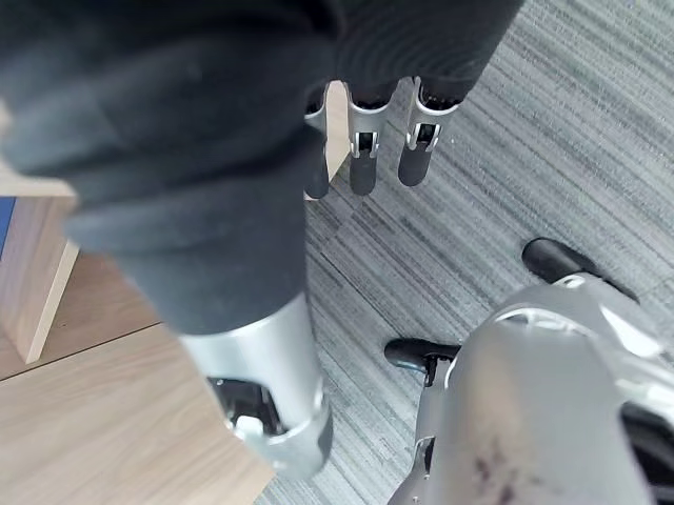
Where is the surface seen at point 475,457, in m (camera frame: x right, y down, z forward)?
(0.076, 0.099, 0.164)

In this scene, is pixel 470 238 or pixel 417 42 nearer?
pixel 417 42

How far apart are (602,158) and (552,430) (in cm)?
56.4

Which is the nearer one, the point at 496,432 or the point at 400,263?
the point at 496,432

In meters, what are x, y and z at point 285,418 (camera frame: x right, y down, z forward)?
(-0.008, 0.031, 0.064)

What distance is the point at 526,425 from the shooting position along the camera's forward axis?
0.541ft

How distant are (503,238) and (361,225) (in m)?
0.290

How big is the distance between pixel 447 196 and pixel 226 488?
745 mm

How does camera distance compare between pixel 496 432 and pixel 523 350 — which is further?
pixel 523 350

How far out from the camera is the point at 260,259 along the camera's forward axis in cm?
5.1

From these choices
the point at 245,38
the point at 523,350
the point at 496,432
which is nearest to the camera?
the point at 245,38

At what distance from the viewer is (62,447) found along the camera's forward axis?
0.503m

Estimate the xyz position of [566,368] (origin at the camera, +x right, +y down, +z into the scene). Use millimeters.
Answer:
(145, 64, 195)

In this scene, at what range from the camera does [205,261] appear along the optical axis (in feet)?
0.157

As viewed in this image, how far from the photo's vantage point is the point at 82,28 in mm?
31

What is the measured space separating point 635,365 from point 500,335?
0.349ft

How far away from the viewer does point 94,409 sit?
561 millimetres

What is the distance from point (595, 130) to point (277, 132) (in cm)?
68.5

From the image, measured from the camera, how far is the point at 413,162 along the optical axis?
0.178 meters

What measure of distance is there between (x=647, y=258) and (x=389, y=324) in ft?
1.539

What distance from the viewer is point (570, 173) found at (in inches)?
21.57

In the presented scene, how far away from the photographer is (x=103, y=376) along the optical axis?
600 mm

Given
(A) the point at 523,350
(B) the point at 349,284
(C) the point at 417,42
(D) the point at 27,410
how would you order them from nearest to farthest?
(C) the point at 417,42 < (A) the point at 523,350 < (D) the point at 27,410 < (B) the point at 349,284
